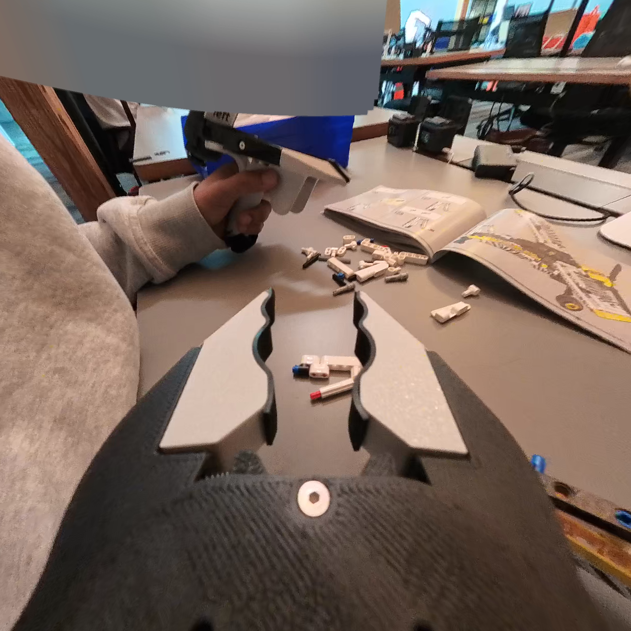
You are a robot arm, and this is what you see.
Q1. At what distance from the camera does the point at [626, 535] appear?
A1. 9 cm

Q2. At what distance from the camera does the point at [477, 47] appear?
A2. 468 cm

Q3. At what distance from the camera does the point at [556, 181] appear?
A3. 44 cm

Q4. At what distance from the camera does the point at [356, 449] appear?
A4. 15 cm

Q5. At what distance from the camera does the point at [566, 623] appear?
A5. 4 cm

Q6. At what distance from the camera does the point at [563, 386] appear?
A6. 19 cm

